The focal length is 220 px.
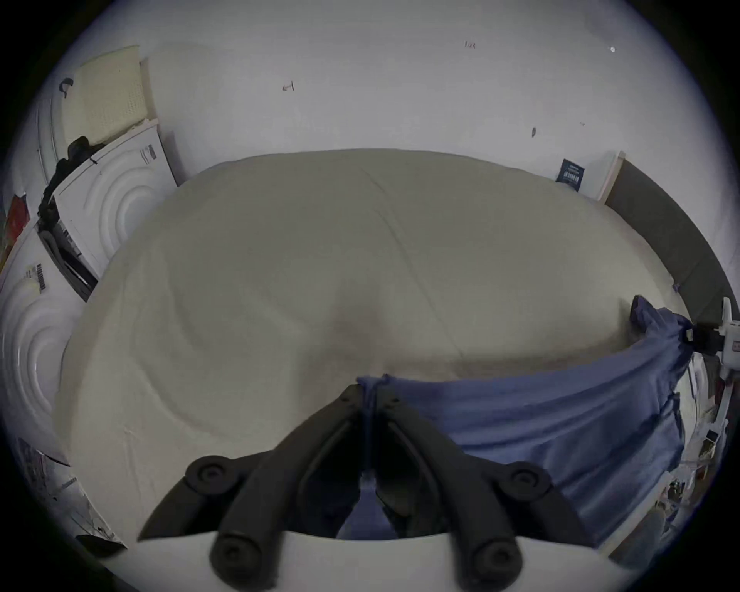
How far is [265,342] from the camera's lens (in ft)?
0.684

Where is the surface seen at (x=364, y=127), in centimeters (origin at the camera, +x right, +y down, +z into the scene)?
(-2.2, -62.6, 65.2)

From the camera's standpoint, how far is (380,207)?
37.0cm

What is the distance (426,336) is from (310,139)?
2.794 feet

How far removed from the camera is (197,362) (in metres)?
0.189

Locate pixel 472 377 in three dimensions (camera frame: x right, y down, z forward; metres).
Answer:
(0.098, 0.077, 0.187)

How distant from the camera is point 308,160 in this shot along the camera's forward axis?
58.6 centimetres

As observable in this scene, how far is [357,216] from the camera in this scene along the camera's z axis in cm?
35.0

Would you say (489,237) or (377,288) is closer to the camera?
(377,288)

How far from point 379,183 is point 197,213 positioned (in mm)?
448

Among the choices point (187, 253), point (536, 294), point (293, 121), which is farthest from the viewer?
point (293, 121)

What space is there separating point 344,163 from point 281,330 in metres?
0.528

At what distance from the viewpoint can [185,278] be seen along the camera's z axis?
10.48 inches

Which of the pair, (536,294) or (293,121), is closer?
(536,294)

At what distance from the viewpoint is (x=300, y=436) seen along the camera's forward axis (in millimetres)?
66

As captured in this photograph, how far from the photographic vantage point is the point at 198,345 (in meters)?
0.201

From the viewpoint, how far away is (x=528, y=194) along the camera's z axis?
483mm

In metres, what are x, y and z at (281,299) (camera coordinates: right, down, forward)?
(-0.104, 0.003, 0.242)

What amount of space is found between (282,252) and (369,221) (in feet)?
0.476

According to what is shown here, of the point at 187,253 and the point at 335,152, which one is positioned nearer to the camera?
the point at 187,253

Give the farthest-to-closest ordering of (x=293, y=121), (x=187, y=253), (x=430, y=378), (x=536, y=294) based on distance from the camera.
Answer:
1. (x=293, y=121)
2. (x=187, y=253)
3. (x=536, y=294)
4. (x=430, y=378)

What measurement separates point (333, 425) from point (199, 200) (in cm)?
67.8

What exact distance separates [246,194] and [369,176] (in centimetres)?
30.1
